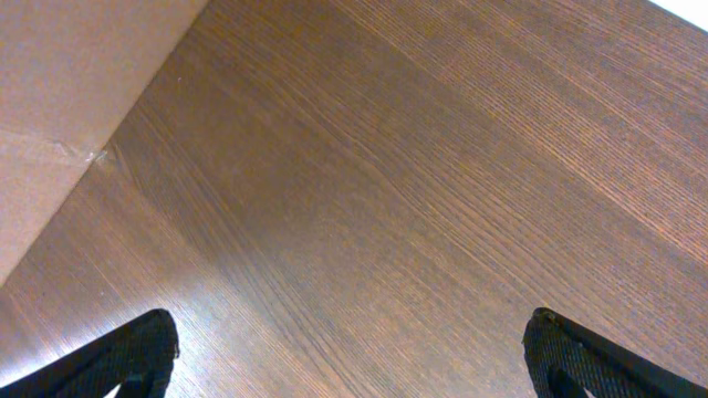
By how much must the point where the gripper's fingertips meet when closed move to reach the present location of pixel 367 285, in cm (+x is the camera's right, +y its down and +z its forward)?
(1.2, 4.5, 23.4)

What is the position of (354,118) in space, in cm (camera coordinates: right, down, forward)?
(-0.1, -7.8, 34.6)

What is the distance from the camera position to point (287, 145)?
359mm

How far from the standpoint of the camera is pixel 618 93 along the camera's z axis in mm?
296

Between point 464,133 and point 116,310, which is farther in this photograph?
point 116,310

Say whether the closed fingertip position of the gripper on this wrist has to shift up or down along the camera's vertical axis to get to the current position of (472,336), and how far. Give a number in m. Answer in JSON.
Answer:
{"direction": "down", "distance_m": 0.083}

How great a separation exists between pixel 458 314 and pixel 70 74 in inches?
16.54

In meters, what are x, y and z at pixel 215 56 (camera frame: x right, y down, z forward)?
(-0.153, -0.155, 0.387)

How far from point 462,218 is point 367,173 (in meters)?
0.095

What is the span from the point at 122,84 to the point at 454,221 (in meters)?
0.371

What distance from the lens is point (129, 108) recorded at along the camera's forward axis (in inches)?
16.02

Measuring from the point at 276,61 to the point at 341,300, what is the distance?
9.80 inches

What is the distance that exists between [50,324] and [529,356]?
51.7 cm

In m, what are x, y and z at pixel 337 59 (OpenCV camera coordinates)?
(-0.018, -0.140, 0.355)

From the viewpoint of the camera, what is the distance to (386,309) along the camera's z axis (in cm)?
32.4

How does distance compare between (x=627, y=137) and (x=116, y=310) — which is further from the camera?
(x=116, y=310)

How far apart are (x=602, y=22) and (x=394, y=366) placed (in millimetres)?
348

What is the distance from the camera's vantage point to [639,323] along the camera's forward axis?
27.9cm

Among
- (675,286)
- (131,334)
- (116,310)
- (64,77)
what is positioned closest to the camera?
(131,334)

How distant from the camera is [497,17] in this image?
1.062 feet

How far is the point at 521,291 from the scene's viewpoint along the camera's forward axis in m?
0.300

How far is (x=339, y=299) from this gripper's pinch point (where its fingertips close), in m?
0.247

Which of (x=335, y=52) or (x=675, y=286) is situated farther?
(x=335, y=52)

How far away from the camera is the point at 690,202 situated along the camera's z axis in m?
0.278

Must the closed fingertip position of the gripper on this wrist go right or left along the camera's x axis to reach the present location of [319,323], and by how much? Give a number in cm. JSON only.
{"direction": "left", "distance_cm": 3.4}

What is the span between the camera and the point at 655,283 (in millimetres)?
279

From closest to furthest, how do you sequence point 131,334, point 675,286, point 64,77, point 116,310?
point 131,334, point 675,286, point 64,77, point 116,310
